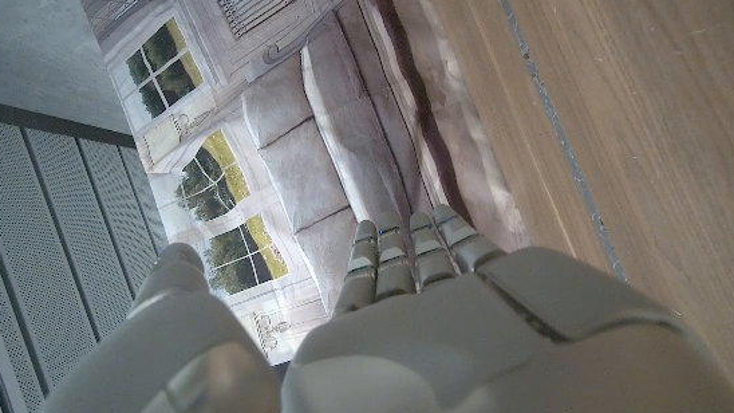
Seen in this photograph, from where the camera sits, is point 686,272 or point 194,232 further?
point 194,232

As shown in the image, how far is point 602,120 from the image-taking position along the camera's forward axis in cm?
28.6

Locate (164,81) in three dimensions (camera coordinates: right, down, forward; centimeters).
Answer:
(-53.1, -29.9, 79.0)

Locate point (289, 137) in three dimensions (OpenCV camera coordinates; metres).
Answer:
(-0.165, -0.134, 0.644)

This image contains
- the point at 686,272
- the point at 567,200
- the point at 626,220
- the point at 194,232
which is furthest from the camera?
the point at 194,232

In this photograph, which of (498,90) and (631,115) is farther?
(498,90)

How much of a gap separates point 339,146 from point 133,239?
139.1 centimetres

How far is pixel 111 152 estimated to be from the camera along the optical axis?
152.0cm

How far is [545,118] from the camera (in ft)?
1.250

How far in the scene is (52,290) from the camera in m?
1.075

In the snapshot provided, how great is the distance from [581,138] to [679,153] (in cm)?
11.1

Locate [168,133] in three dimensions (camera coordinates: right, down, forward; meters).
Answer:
(-0.530, -0.177, 0.796)

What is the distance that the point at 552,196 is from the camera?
0.443 meters

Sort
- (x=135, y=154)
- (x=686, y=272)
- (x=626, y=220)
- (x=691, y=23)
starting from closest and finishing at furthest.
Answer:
(x=691, y=23)
(x=686, y=272)
(x=626, y=220)
(x=135, y=154)

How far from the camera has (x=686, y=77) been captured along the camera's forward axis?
198 millimetres

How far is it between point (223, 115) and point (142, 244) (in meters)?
1.184

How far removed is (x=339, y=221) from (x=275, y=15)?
0.495m

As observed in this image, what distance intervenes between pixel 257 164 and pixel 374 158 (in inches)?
10.32

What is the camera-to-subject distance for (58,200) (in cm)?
121.2

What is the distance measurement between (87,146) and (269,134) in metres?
1.361

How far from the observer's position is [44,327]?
1011mm

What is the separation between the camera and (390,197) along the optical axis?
2.048 feet
